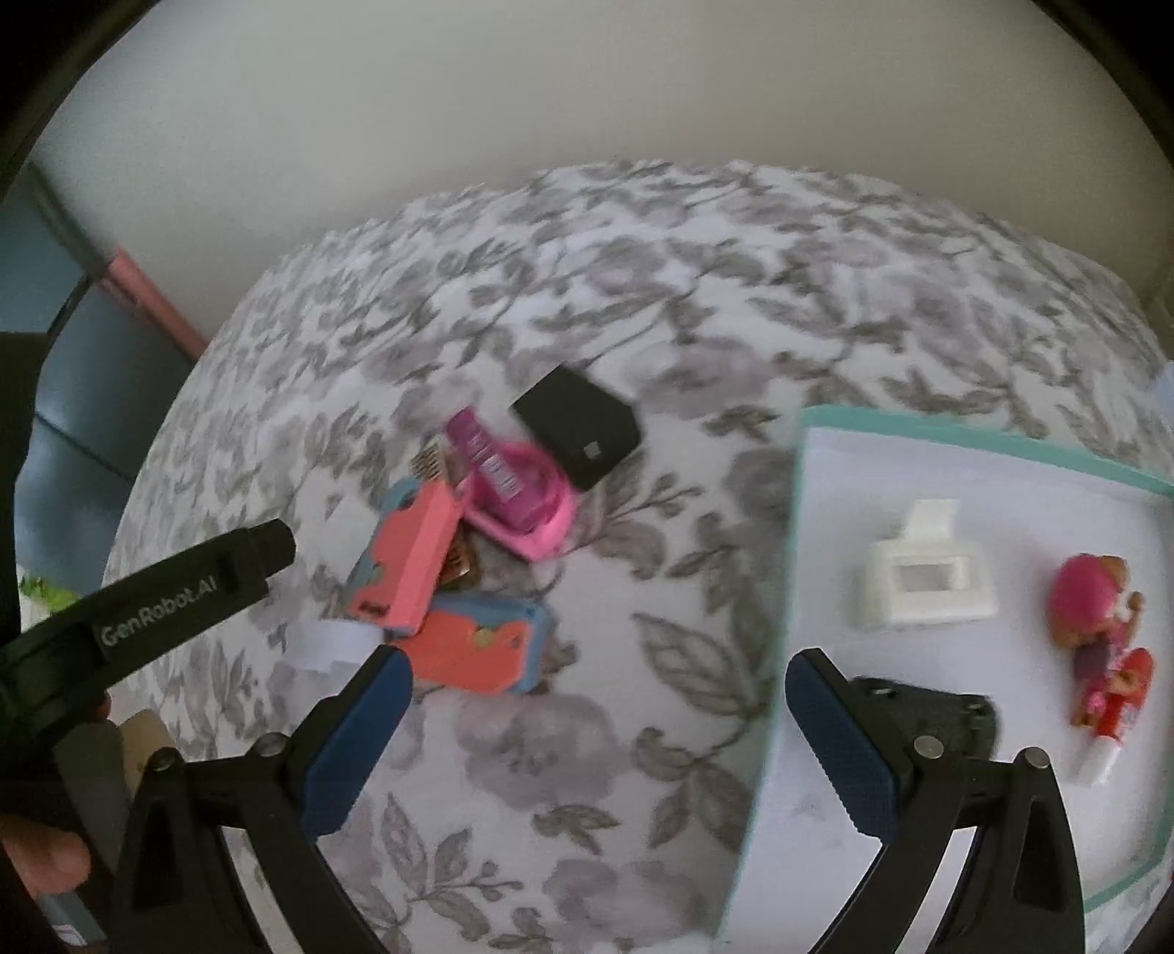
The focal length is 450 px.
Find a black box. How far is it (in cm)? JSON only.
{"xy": [579, 435], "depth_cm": 19.6}
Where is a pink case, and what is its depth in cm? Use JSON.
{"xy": [518, 489], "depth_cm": 19.6}
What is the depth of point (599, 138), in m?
0.354
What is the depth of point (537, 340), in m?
0.268
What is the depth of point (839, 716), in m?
0.077
